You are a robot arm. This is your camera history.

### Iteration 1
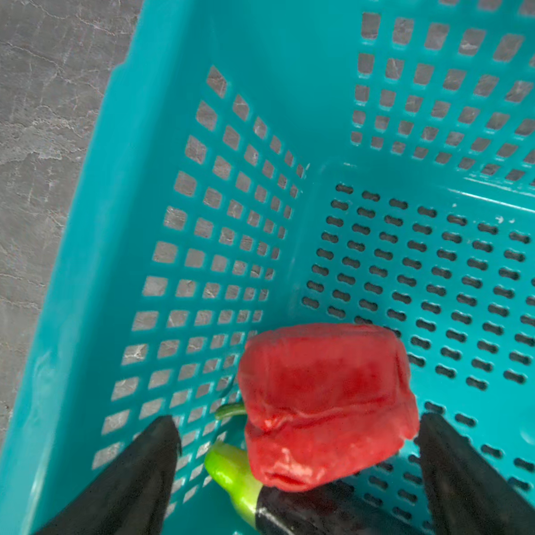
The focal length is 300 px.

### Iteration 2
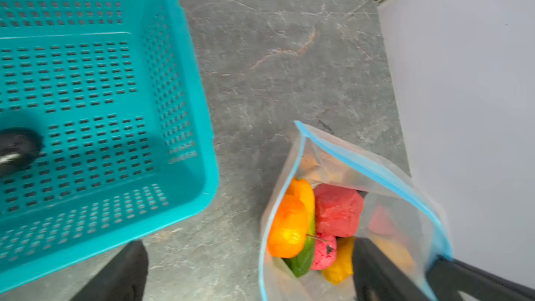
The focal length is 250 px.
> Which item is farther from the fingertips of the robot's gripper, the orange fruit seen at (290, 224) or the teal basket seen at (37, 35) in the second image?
the teal basket
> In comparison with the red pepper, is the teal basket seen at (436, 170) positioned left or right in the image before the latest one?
right
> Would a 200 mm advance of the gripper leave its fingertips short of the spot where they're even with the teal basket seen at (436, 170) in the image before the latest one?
no
